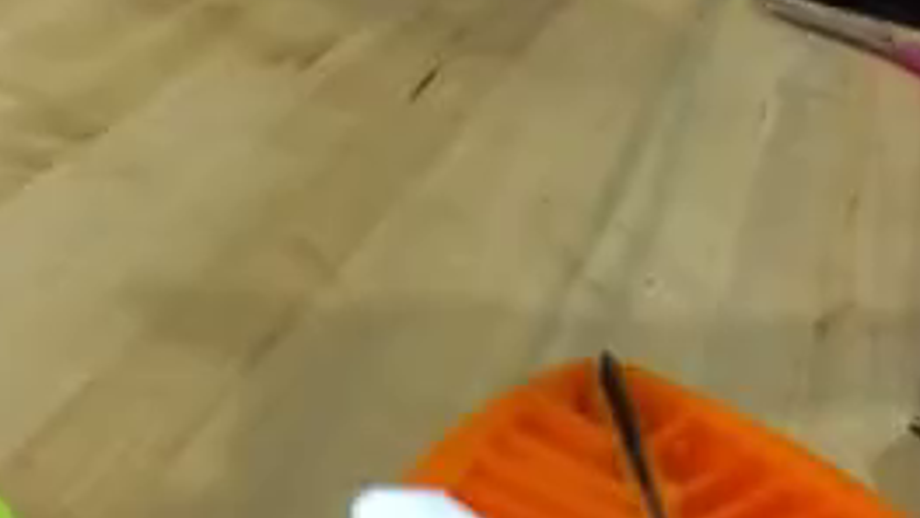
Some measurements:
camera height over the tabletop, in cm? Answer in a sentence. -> The camera is at 28.5 centimeters.
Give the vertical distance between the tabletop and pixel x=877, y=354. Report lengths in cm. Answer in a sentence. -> It's 0.0 centimeters up.
